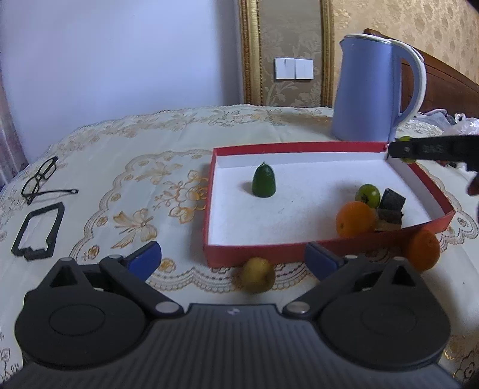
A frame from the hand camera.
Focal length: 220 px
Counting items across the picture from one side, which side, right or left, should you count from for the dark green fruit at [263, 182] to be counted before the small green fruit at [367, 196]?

Left.

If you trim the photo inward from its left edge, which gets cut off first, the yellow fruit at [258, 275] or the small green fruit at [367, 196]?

The yellow fruit.

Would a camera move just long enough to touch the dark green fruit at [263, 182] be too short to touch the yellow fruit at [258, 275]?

No.

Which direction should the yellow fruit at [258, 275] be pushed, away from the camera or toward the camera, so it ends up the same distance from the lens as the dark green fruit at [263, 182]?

Away from the camera.

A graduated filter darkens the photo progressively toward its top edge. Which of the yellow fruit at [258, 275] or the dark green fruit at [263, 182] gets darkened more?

The dark green fruit.

